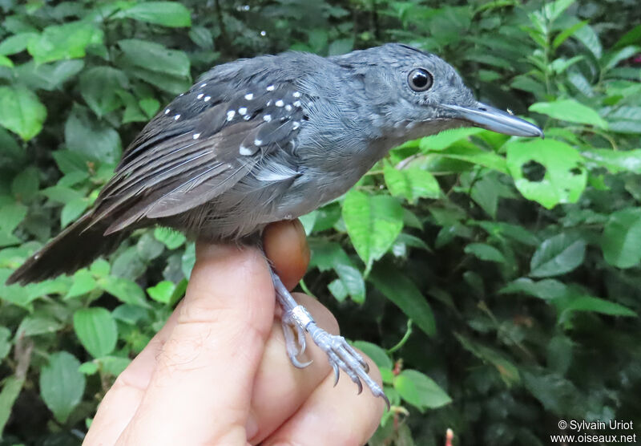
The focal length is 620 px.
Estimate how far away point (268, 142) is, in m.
0.151
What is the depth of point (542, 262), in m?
0.201
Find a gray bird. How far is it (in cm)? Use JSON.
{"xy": [272, 160], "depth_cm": 15.2}
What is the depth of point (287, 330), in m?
0.166
